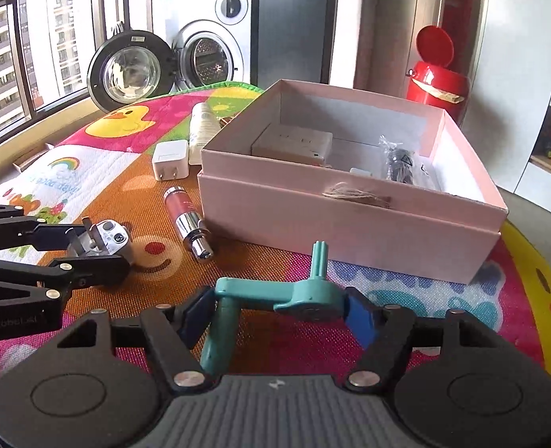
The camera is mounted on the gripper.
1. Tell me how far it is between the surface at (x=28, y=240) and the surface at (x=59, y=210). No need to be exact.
4 in
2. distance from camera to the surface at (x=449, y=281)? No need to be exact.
7 in
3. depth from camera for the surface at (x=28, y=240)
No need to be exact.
6 in
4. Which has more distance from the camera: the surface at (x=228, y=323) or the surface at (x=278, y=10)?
The surface at (x=278, y=10)
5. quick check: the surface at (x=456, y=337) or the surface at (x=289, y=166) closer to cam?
The surface at (x=456, y=337)
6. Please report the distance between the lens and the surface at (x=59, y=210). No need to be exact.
9 in
